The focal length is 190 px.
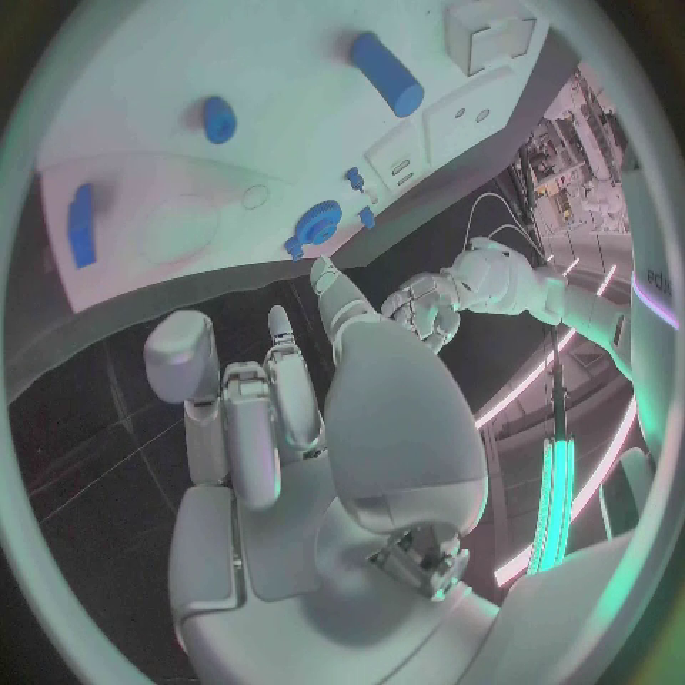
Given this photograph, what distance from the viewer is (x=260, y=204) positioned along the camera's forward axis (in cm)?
14.1

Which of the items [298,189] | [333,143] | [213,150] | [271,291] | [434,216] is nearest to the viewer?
[213,150]

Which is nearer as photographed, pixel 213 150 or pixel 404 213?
pixel 213 150

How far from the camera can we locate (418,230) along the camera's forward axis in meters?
0.64

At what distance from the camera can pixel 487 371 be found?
1.01 meters

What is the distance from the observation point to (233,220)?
0.446 ft

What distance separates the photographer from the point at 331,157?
0.435ft

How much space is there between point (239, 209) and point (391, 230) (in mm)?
443

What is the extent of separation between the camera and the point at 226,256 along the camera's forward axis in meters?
0.17

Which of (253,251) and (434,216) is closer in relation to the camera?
(253,251)

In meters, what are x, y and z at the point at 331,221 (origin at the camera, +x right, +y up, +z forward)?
(-0.005, 0.113, 0.210)

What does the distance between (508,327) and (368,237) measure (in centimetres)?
112.5

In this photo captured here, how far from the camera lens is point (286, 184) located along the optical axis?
137mm

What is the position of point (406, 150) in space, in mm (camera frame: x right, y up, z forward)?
(74, 162, 157)

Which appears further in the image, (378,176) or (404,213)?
(404,213)

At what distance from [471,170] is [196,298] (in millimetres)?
551

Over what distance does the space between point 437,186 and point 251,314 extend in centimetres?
78.8

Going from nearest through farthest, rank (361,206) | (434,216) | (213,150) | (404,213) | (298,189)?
1. (213,150)
2. (298,189)
3. (361,206)
4. (404,213)
5. (434,216)

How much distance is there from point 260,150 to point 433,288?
262mm

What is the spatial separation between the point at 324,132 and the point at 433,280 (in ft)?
0.75

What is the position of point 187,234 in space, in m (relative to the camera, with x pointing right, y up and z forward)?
(-0.113, 0.065, 0.112)

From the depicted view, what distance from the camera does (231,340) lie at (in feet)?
2.39

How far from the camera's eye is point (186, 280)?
15.8 centimetres
